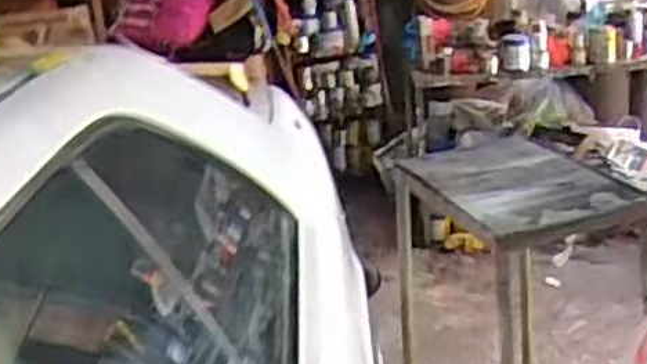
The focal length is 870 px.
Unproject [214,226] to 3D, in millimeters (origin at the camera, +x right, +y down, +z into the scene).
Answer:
(-337, 138, 2749)

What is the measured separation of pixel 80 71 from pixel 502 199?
0.908 meters

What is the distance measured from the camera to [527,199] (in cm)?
169.1

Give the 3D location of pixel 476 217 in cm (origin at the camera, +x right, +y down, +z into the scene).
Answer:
(28.9, 6.8, 164.5)

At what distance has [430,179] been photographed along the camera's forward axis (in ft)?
6.067

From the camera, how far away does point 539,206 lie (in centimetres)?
164.1

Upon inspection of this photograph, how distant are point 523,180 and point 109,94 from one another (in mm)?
925

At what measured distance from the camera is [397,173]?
1944 millimetres

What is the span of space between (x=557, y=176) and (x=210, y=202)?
45.06 inches

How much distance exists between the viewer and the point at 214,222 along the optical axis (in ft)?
8.869

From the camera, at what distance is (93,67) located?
3.694 feet

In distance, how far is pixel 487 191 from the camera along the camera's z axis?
1.746 meters

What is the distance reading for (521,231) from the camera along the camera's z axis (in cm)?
155.3

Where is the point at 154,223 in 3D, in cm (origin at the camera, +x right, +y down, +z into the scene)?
(-48.8, 12.0, 255.5)

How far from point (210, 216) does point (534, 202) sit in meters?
1.223

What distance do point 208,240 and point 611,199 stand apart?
1.416m

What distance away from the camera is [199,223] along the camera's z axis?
2623 mm

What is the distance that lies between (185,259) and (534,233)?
1412 millimetres
